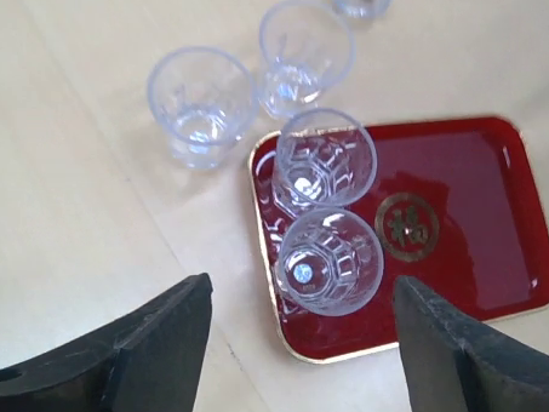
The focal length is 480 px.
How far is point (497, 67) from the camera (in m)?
0.438
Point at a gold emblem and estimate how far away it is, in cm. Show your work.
Pixel: (405, 221)
Opposite edges: (382, 202), (430, 250)
Apparent size = √((430 - 382)² + (250 - 202)²) = 68 px
True size ≈ 5.4 cm
Distance = focal length · true size / apparent size = 480 · 5.4 / 68 = 38.1 cm
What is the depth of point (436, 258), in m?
0.377
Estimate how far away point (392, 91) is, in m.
0.401
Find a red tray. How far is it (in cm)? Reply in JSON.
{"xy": [451, 205], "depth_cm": 39.0}
